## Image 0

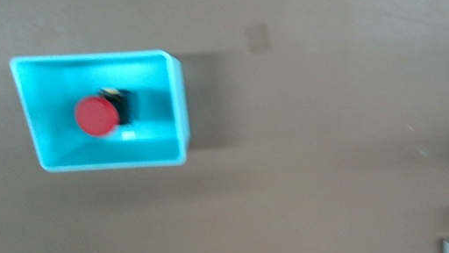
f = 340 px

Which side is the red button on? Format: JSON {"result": "left"}
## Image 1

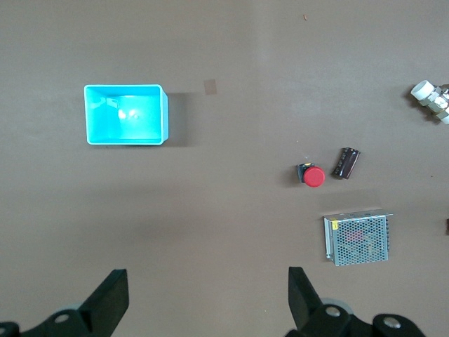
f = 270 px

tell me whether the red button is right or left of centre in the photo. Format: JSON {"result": "right"}
